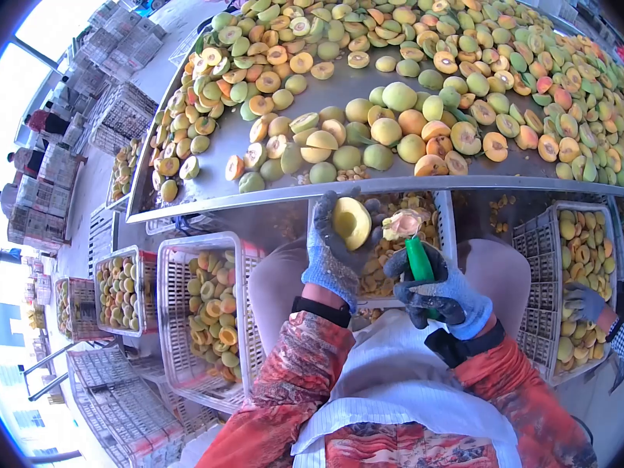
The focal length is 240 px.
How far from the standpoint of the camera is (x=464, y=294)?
0.715ft

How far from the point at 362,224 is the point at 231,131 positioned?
1.595 feet

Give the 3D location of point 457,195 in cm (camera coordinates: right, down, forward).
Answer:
(49.8, -13.6, 70.7)

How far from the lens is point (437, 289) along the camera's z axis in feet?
0.732

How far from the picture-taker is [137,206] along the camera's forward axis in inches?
24.54

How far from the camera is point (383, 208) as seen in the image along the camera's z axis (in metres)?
0.665

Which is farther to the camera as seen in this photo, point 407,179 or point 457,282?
point 407,179

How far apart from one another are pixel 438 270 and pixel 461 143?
0.288m

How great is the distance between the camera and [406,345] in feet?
1.322

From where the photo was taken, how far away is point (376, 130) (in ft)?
1.363

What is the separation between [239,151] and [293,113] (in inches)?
6.94

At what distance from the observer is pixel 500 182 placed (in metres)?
0.338

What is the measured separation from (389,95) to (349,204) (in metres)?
0.301

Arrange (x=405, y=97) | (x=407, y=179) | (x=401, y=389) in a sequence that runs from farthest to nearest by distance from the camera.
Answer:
(x=405, y=97) > (x=407, y=179) > (x=401, y=389)

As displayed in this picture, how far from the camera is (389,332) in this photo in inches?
17.66

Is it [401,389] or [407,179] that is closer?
[401,389]

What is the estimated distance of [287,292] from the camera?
399 mm

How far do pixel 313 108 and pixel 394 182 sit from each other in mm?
342

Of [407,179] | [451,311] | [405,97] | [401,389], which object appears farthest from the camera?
[405,97]

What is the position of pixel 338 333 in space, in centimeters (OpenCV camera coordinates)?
(3.1, 11.7, 26.6)

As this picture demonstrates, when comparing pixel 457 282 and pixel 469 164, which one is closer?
pixel 457 282

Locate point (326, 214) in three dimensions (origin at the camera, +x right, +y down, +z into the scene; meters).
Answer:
(0.019, -0.025, 0.308)

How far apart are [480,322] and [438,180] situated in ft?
0.776
